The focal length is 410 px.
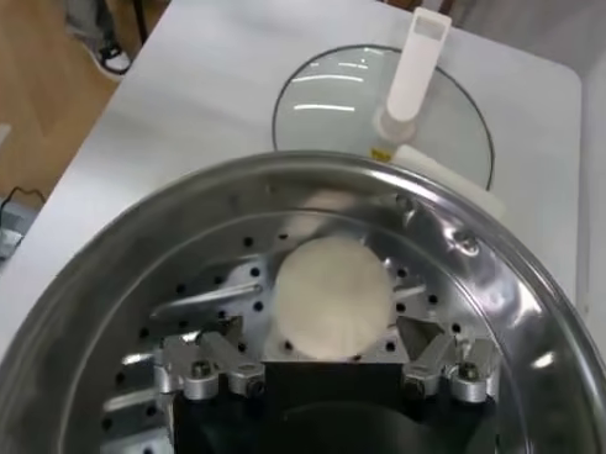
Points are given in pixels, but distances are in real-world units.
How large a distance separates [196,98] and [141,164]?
0.112 m

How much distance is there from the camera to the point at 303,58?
1.791 ft

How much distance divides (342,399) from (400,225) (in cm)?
15.4

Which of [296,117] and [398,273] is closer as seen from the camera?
[398,273]

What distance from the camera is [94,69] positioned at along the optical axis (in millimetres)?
1393

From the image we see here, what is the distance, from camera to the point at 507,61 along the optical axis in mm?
583

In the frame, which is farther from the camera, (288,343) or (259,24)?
(259,24)

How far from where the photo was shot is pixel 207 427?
0.132 m

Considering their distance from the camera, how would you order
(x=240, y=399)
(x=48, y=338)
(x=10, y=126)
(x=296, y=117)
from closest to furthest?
(x=240, y=399)
(x=48, y=338)
(x=296, y=117)
(x=10, y=126)

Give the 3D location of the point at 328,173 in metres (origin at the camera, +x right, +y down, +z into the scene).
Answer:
(0.015, -0.031, 0.238)

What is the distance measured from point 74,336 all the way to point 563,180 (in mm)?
556

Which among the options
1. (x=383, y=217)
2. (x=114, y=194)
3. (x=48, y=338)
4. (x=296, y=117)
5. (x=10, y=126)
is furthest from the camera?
(x=10, y=126)

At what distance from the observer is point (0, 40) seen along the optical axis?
1391 millimetres

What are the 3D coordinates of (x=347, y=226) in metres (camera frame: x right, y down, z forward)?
(0.032, 0.000, 0.292)

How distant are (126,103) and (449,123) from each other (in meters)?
0.409

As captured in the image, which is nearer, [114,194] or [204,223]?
[204,223]

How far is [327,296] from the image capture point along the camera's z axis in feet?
0.771

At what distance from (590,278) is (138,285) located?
0.472m

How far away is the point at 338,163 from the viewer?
0.235 meters

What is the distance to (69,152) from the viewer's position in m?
1.267

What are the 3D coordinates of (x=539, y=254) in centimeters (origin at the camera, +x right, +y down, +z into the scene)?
(27.7, 3.2, 47.0)

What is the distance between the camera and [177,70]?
516mm

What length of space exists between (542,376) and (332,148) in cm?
34.0
